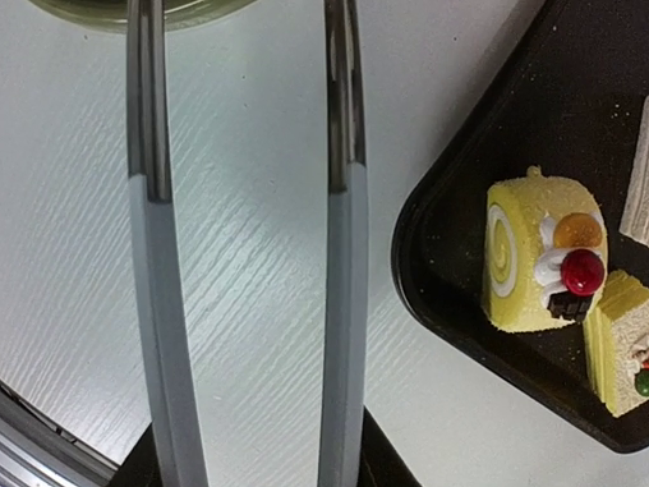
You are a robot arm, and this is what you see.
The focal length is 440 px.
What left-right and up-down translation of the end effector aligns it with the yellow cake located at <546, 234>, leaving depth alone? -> Right 0.090 meters, up 0.024 meters
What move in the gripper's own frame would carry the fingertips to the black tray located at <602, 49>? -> Right 0.147 meters, up 0.082 meters, forward 0.094 meters
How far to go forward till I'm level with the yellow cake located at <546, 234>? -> 0.041 meters
